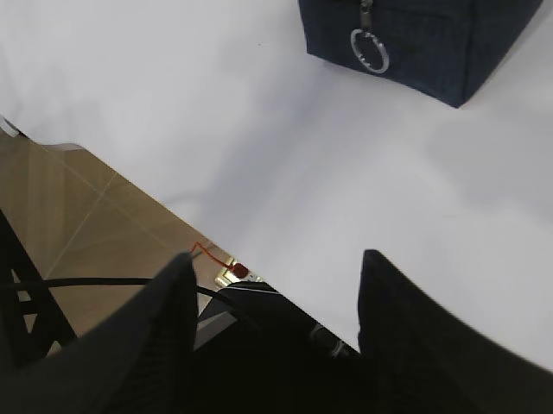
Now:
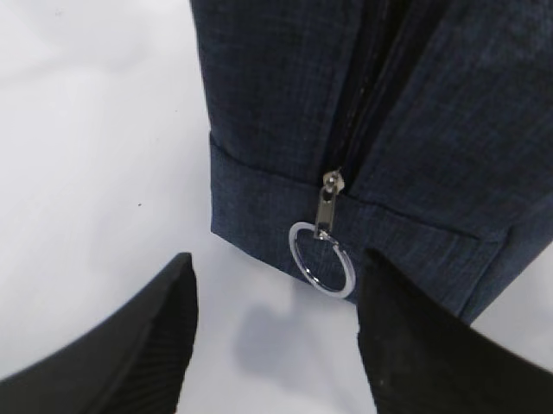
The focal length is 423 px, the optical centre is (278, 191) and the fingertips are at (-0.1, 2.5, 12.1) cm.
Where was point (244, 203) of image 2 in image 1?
[321, 24]
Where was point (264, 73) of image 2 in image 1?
out of view
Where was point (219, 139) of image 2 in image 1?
out of view
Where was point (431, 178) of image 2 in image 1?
out of view
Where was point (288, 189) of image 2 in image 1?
[343, 9]
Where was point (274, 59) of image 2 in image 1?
out of view
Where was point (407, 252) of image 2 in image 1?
[416, 35]
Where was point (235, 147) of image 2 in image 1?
out of view
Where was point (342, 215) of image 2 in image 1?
[375, 19]
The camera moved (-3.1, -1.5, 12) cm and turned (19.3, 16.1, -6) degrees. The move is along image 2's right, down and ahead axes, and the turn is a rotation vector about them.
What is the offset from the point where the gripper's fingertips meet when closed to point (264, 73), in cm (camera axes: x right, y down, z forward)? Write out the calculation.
In image 1: out of view, so can't triangulate
Estimated depth ≈ 10.6 cm
Right of the camera = (x − centre x) × depth ÷ focal length = (264 − 278) × 10.6 ÷ 423 = -0.4 cm
Down from the camera = (y − centre y) × depth ÷ focal length = (73 − 191) × 10.6 ÷ 423 = -3.0 cm
Offset = (right, down, depth) − fingertips = (-0.4, -3.0, 10.6) − (-0.1, 2.5, 12.1) = (-0.3, -5.5, -1.5) cm
Is that point where the fingertips would close? no
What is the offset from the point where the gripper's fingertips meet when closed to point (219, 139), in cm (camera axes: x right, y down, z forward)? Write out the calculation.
In image 1: out of view, so can't triangulate
Estimated depth ≈ 13.3 cm
Right of the camera = (x − centre x) × depth ÷ focal length = (219 − 278) × 13.3 ÷ 423 = -1.9 cm
Down from the camera = (y − centre y) × depth ÷ focal length = (139 − 191) × 13.3 ÷ 423 = -1.6 cm
Offset = (right, down, depth) − fingertips = (-1.9, -1.6, 13.3) − (-0.1, 2.5, 12.1) = (-1.8, -4.1, 1.2) cm
Is that point where the fingertips would close? no
